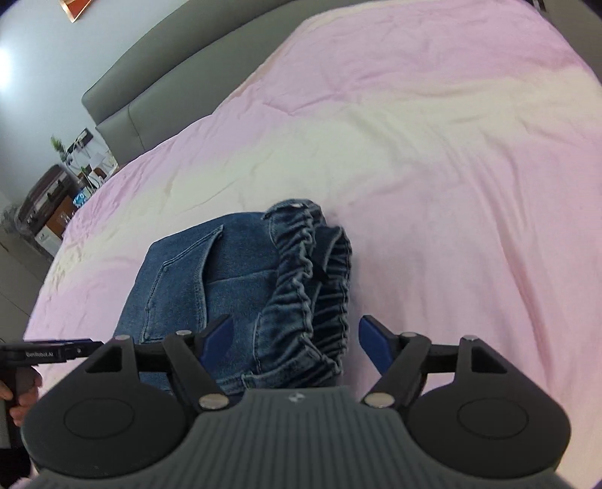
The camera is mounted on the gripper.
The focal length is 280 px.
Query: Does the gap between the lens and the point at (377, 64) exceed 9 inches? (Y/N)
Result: Y
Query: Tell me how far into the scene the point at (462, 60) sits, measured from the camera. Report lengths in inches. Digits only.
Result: 14
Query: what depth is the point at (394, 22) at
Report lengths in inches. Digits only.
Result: 18
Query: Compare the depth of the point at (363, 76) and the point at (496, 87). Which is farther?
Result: point at (363, 76)
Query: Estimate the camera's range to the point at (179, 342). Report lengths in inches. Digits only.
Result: 3
